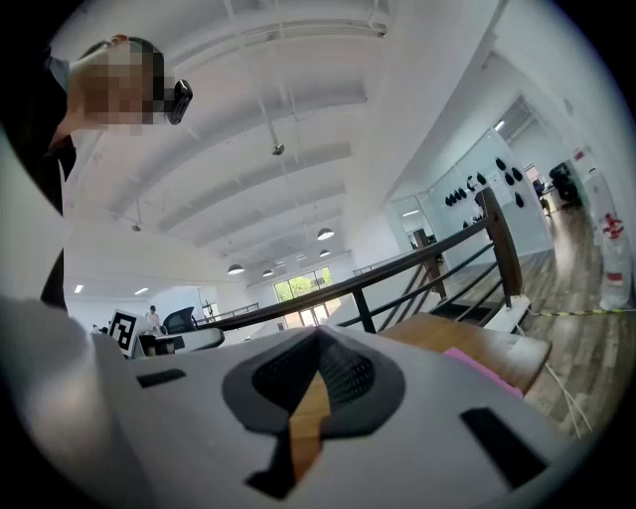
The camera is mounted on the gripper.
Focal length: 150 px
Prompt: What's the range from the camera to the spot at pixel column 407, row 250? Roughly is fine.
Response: About 330 centimetres

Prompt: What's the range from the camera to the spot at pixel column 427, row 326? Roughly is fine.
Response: About 50 centimetres

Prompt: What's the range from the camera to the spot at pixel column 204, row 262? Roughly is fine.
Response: About 499 centimetres

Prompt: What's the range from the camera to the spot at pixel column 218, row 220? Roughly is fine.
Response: About 393 centimetres

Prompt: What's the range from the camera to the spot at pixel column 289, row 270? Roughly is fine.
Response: About 670 centimetres

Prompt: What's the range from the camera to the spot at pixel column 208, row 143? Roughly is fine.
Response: About 178 centimetres

